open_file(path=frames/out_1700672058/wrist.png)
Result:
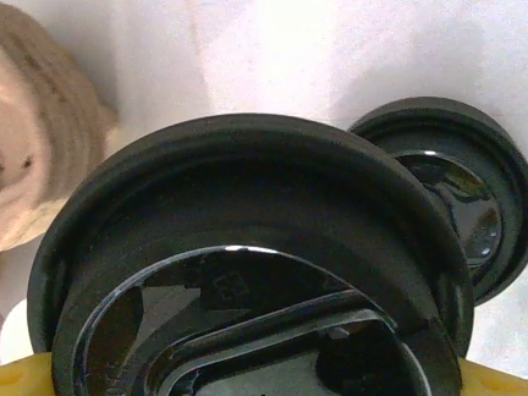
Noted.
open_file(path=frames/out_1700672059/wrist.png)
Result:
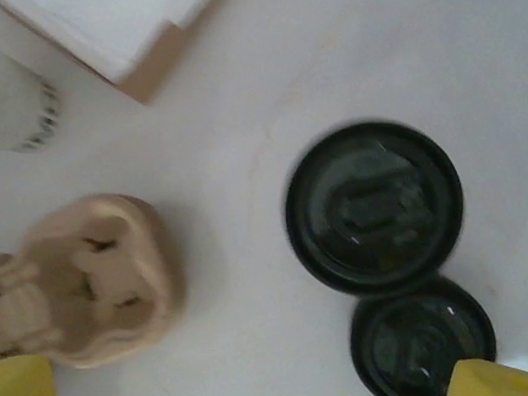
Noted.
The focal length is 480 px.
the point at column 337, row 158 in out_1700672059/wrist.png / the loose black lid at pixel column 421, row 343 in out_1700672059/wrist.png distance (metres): 0.14
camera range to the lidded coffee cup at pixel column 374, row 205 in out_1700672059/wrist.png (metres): 0.23
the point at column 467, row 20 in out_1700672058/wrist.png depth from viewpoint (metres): 0.20
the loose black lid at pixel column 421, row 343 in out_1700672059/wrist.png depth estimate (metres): 0.30
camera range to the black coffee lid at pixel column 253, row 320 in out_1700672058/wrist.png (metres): 0.08
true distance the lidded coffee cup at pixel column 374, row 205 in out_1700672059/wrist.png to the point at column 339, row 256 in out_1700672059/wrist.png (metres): 0.03
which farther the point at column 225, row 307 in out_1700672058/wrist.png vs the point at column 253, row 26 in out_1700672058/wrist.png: point at column 253, row 26 in out_1700672058/wrist.png
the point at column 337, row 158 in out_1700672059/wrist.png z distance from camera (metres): 0.24
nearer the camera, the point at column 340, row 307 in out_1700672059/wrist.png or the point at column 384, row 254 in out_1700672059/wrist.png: point at column 384, row 254 in out_1700672059/wrist.png
